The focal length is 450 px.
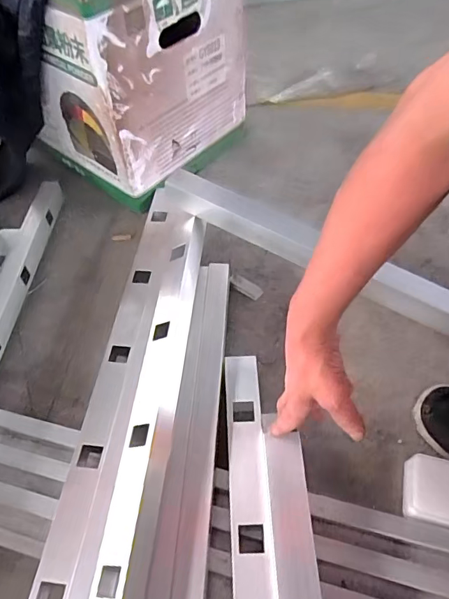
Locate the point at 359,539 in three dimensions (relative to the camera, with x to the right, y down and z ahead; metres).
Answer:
(0.145, 0.259, 0.504)

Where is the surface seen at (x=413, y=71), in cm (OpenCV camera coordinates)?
(45.5, -55.1, 108.9)

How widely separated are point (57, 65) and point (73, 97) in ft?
0.160

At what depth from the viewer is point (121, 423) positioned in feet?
1.826

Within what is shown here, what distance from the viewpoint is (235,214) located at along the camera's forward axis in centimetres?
65.3

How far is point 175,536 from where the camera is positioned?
493 mm

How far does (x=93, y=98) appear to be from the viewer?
0.659 meters

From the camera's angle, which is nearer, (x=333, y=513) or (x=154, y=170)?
(x=333, y=513)

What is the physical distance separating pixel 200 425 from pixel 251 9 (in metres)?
1.261

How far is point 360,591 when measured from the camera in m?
0.476

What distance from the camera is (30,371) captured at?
0.649 meters

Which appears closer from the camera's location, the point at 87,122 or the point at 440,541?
the point at 440,541

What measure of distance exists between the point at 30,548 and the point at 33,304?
35.2cm

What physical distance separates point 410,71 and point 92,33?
82.7cm

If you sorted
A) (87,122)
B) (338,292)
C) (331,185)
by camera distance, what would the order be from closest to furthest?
1. (338,292)
2. (87,122)
3. (331,185)

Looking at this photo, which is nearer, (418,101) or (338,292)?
(418,101)

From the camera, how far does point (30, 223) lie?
2.533 feet

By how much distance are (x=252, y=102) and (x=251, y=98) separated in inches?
0.47

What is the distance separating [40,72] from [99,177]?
0.191 m

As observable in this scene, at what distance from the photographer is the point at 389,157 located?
307mm

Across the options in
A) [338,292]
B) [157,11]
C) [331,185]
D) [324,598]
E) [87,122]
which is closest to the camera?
[338,292]

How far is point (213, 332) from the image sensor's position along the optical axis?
628 millimetres

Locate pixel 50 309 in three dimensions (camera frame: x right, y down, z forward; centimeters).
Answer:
(-27.7, 1.6, 71.4)
